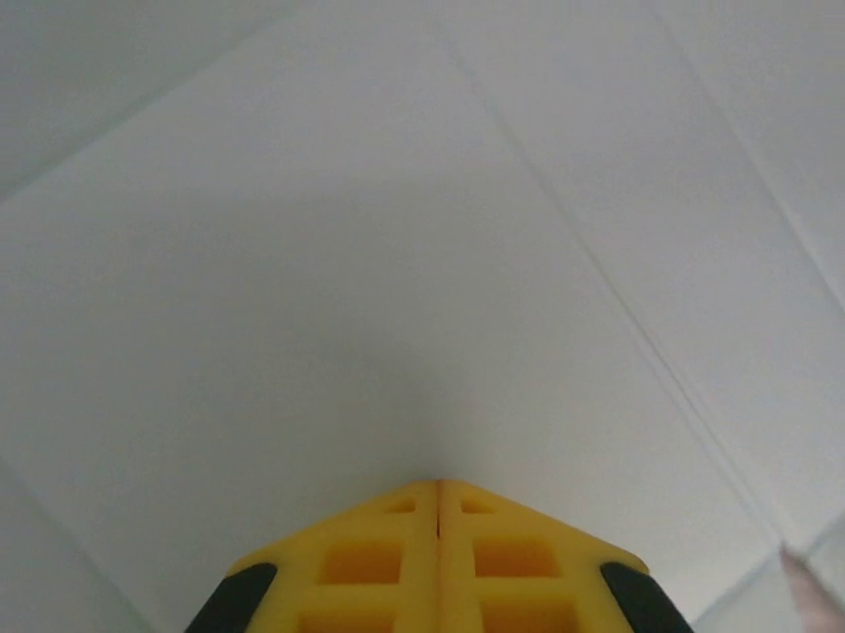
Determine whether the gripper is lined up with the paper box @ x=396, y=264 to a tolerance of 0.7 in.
no
